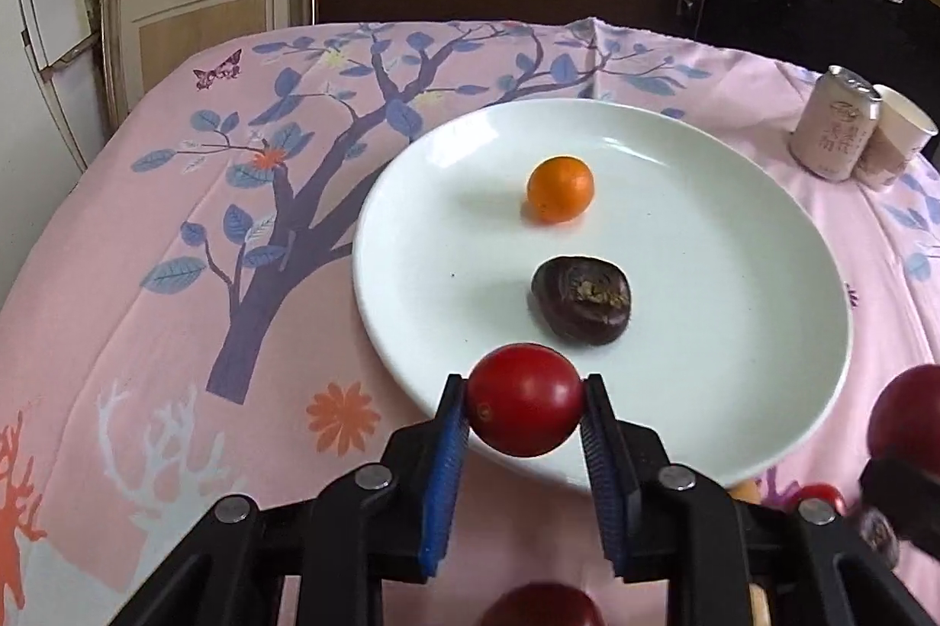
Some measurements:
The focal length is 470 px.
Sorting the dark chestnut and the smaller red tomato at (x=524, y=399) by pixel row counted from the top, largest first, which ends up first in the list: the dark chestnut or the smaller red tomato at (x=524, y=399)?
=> The smaller red tomato
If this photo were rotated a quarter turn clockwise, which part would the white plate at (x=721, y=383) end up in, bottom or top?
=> Bottom
